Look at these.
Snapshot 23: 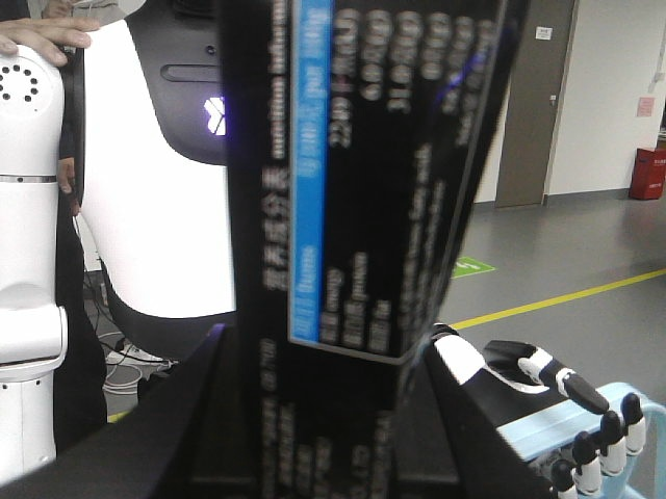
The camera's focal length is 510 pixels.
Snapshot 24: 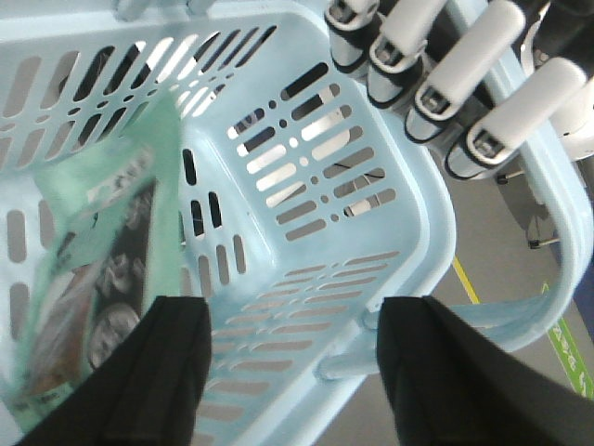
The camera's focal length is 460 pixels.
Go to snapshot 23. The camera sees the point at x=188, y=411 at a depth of three inches.
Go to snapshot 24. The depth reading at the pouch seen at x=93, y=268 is ten inches.
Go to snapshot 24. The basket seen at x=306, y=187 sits fifteen inches from the camera.
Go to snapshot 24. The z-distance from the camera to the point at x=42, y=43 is seven inches.
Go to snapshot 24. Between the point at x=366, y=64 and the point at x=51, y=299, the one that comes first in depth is the point at x=366, y=64.
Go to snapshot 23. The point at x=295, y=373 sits three inches from the camera.
